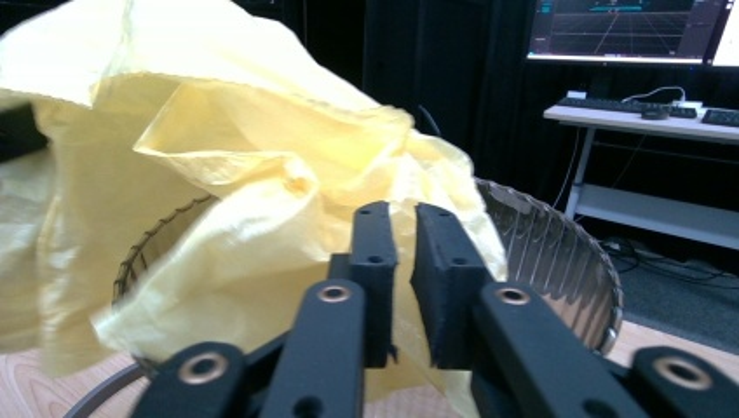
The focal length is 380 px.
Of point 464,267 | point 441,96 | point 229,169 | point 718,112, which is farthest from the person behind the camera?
point 441,96

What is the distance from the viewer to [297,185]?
0.136 metres

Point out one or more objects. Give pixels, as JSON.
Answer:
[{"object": "yellow bag", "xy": [262, 175]}]

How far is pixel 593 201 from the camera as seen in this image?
165.9 centimetres

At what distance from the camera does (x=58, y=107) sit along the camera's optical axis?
186mm

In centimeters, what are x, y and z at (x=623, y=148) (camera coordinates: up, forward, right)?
(26.9, 163.9, 111.5)

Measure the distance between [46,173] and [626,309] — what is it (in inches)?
69.67

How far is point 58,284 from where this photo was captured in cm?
20.2

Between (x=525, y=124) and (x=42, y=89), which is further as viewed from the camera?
(x=525, y=124)

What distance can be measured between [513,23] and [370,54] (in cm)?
85.9

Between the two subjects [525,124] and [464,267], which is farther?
[525,124]

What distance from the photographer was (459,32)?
166.9cm

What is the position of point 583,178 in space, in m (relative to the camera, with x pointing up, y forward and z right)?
(0.137, 1.614, 0.923)

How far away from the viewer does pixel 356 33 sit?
1.369m

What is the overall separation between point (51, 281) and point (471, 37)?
1910mm

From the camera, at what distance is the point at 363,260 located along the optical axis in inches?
3.09

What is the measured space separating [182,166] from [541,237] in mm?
181

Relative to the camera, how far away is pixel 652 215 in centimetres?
155.4
